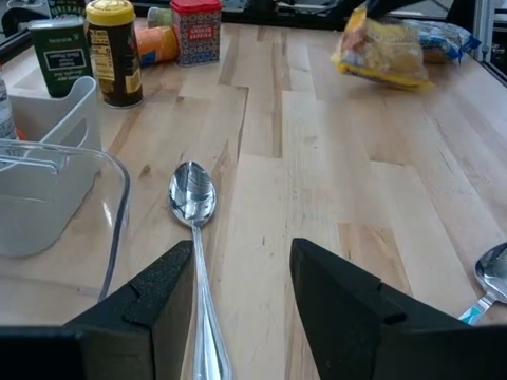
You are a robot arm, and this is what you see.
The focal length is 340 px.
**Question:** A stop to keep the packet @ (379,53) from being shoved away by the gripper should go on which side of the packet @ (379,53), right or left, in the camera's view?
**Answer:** Right.

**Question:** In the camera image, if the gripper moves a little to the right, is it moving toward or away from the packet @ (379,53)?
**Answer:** Toward.

